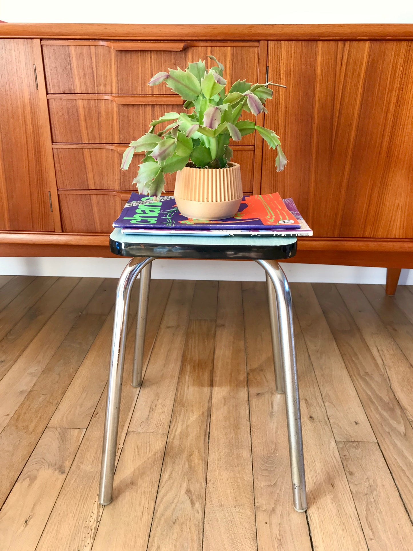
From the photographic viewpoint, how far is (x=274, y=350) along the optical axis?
3.55ft

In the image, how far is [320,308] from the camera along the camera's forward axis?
5.16 ft

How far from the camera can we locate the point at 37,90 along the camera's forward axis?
115 cm

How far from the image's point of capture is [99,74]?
113 centimetres

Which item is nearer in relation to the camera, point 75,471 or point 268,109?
point 75,471

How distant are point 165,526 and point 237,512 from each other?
0.42 ft

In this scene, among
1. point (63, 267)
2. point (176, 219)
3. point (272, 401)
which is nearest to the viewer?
point (176, 219)

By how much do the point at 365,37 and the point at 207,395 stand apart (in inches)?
37.1

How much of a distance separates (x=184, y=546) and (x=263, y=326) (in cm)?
79

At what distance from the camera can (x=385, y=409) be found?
1.06m

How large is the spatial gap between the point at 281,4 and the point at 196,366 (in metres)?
1.24

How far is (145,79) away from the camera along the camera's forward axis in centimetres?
114

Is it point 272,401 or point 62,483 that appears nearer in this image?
point 62,483

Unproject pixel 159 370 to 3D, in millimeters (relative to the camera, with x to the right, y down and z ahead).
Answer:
(-126, 255, 1205)

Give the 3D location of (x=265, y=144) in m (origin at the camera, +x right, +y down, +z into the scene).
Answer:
(0.16, -0.35, 1.18)

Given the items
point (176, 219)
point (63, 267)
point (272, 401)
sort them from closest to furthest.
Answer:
1. point (176, 219)
2. point (272, 401)
3. point (63, 267)

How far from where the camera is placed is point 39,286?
1739mm

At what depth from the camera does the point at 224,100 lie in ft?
2.44

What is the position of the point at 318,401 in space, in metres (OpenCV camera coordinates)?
(0.27, 0.30, 1.08)

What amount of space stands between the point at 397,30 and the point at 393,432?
3.03ft

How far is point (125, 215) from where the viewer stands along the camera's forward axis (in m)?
0.82

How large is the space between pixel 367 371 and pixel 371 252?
33 cm

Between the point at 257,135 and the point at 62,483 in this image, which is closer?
the point at 62,483
